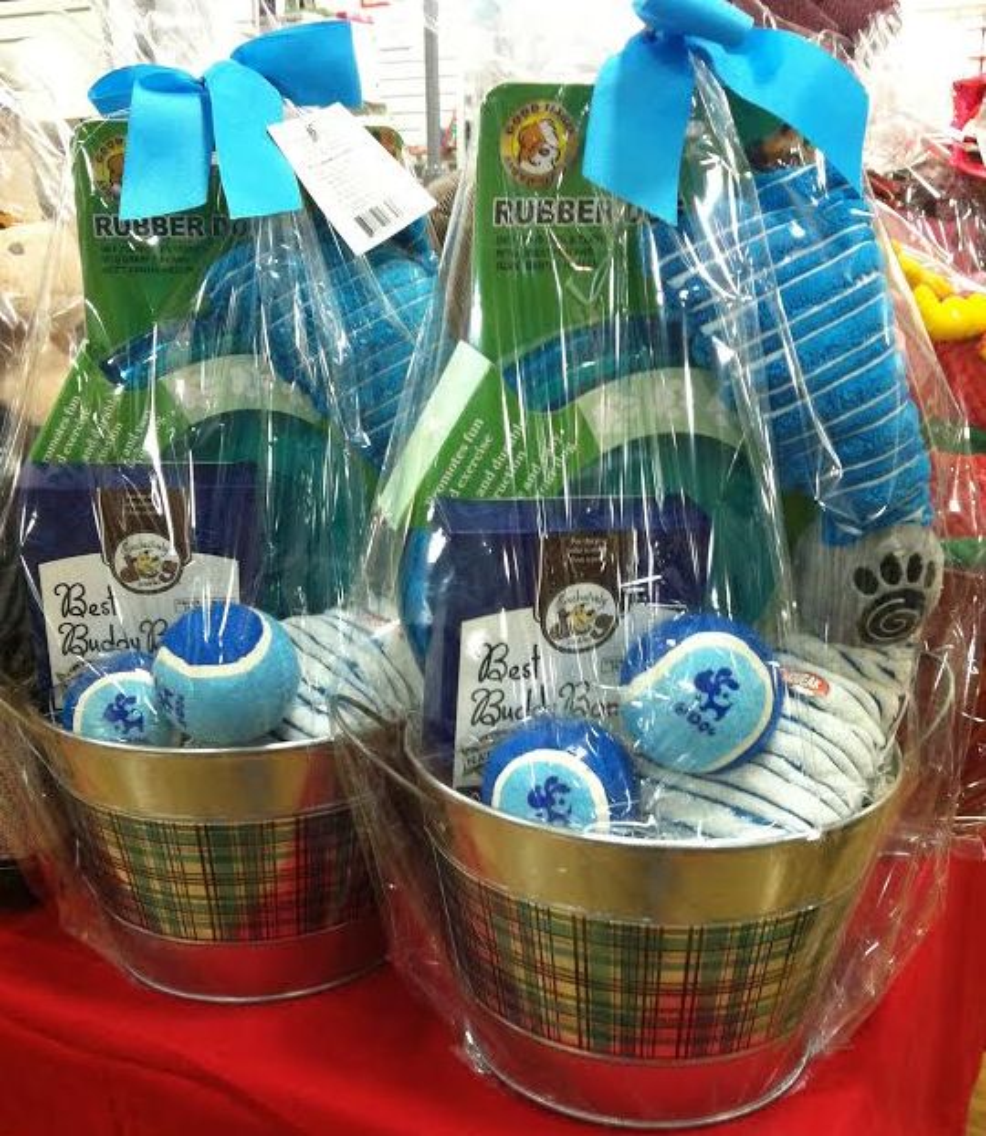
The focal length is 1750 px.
[request] Which sits closer to the camera, the blue tennis ball @ column 700, row 693 or the blue knotted bow @ column 225, row 121, in this frame?
[reply] blue tennis ball
[request] Is the camera more than 200 cm away from the teal colored toy @ column 293, row 504?
[reply] No.
[request] Between the white hang tag @ column 351, row 176 and the teal colored toy @ column 293, row 504, what's the distance? [cm] Just the number.
[reply] 16.6
[request] Give me the range from the camera to the white hang tag @ column 351, row 176. [cm] Just the number.
[reply] 84.3
[request] Which lies at the greater depth: the surface at column 68, row 605 or the surface at column 577, row 923?
[reply] surface at column 68, row 605
[request] what depth is the metal bucket @ column 221, row 864 at
[cm] Just the number.
[reply] 79.8
[request] How far into the scene is the surface at column 755, row 746, counting from the camera? [cm] Just the number.
[reply] 70.7
